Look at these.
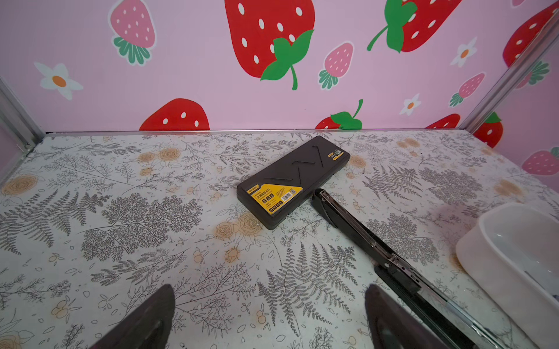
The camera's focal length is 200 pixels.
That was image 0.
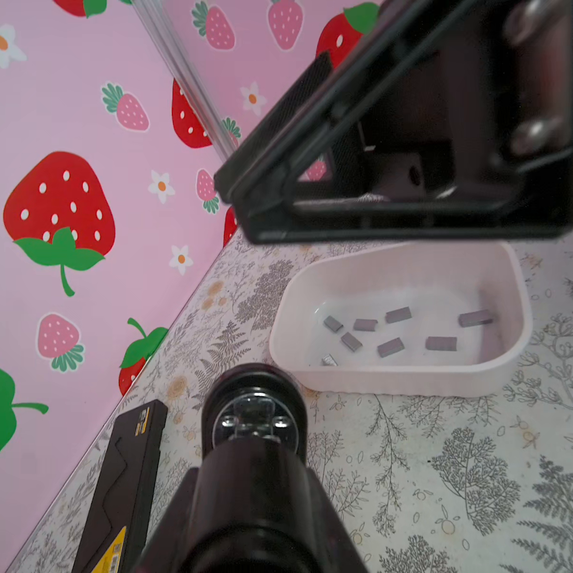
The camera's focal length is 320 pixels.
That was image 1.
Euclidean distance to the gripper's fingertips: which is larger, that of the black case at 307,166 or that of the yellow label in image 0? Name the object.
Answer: black case
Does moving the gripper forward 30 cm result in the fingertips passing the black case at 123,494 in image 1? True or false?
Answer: True.
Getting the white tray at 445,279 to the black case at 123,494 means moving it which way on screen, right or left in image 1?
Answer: left
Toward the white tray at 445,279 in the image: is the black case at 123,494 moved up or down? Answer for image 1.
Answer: up
